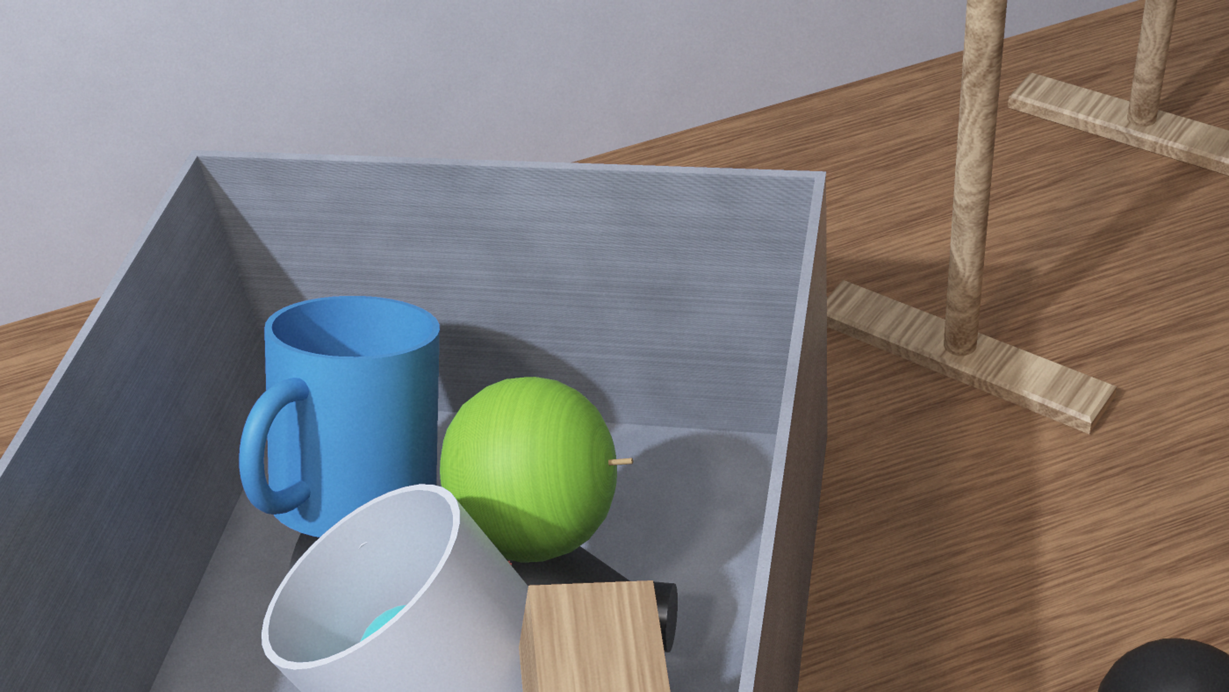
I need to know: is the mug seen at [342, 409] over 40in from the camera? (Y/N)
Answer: N.
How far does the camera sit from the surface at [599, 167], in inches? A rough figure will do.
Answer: 27in.
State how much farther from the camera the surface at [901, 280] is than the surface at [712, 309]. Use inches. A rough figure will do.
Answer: 5in.
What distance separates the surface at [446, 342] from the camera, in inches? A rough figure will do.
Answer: 31in.
